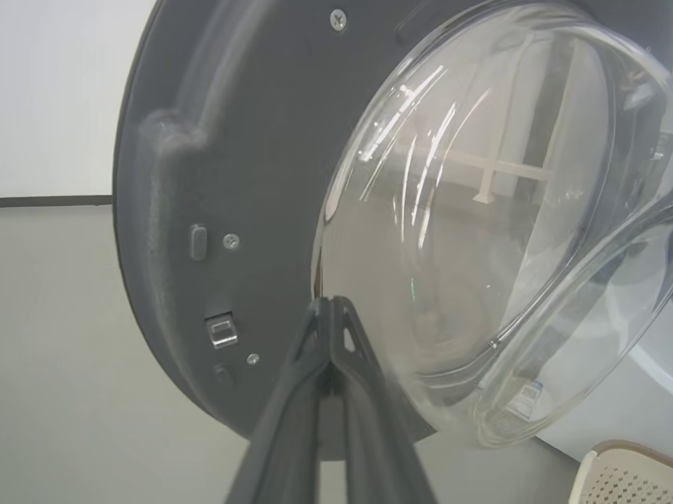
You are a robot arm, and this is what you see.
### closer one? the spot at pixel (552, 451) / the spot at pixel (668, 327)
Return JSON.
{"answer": "spot at pixel (668, 327)"}

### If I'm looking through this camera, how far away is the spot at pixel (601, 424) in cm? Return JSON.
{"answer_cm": 48.5}

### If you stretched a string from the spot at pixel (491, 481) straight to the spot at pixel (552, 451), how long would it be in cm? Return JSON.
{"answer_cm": 12.2}

